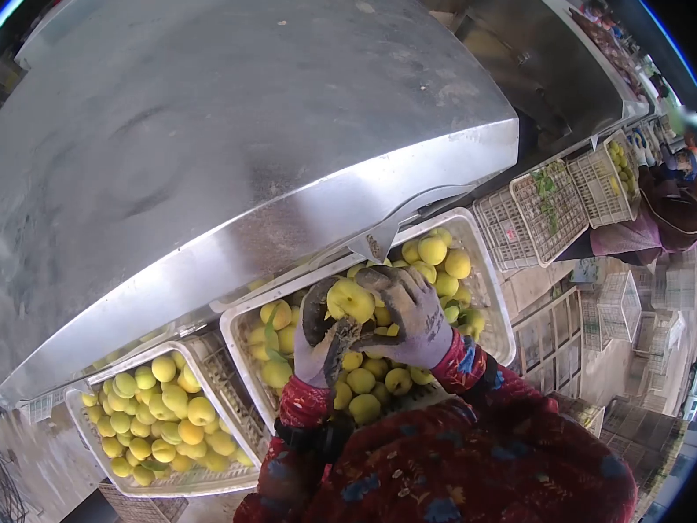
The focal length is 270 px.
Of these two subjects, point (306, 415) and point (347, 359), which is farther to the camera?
point (347, 359)

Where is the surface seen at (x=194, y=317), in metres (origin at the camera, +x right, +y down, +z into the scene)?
(-0.325, 0.116, 0.497)

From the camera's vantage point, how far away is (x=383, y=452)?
29.3 cm

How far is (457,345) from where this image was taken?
0.301 m

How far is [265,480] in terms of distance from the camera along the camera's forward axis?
0.274 m

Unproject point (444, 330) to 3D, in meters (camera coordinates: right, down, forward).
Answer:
(0.114, 0.079, 0.298)

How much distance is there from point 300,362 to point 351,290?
0.349 ft

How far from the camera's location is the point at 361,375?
548 millimetres

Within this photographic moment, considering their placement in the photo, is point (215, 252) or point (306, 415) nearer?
point (215, 252)

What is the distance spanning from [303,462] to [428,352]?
0.226 m

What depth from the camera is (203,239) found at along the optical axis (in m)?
0.146

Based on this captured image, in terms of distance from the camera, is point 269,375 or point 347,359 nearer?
point 269,375

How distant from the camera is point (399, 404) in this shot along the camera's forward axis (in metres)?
0.530

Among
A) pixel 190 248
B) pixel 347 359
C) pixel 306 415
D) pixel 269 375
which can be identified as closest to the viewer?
pixel 190 248

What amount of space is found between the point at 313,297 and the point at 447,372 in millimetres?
191

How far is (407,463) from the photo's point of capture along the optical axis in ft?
0.802

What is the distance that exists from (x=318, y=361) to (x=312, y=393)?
0.048 m

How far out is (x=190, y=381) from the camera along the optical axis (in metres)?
0.442

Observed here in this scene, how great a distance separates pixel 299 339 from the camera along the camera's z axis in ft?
1.028

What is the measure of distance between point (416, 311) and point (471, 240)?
0.333 m

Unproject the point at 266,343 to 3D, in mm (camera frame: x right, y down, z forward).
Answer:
(-149, 151, 466)

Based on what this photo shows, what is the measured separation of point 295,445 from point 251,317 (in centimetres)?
35.7

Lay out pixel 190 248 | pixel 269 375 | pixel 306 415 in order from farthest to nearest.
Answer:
1. pixel 269 375
2. pixel 306 415
3. pixel 190 248
